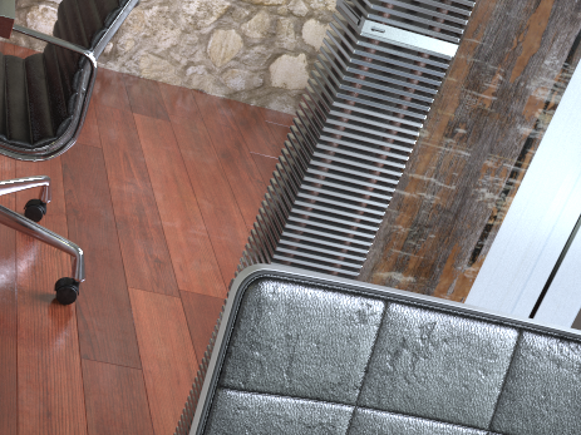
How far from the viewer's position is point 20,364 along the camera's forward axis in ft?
7.65

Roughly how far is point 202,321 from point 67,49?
779 mm

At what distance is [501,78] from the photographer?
4.25ft

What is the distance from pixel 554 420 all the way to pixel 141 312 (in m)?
1.71

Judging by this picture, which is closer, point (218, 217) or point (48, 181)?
point (48, 181)

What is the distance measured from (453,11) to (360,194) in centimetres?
23

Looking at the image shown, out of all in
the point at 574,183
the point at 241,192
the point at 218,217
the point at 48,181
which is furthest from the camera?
the point at 241,192

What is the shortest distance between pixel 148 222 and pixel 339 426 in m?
2.18

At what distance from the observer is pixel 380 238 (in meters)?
1.36

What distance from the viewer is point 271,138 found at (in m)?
4.20

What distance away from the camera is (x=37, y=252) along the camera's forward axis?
9.12 feet

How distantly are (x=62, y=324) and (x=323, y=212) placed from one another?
1.36 m

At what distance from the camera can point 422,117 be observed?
50.5 inches

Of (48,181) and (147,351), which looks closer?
(147,351)

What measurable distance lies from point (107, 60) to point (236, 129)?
0.59 m

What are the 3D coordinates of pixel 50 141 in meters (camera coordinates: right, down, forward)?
(-0.50, -0.16, 2.30)

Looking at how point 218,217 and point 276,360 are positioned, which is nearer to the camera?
point 276,360

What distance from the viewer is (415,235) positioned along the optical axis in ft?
4.49

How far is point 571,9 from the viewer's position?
4.18 ft

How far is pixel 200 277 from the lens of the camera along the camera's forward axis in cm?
298

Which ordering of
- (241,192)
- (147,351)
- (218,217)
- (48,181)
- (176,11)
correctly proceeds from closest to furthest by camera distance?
(147,351) < (48,181) < (218,217) < (241,192) < (176,11)

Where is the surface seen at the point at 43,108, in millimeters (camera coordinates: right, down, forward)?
(-550, -243, 2429)

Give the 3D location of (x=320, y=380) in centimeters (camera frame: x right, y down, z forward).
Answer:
(3, 15, 103)
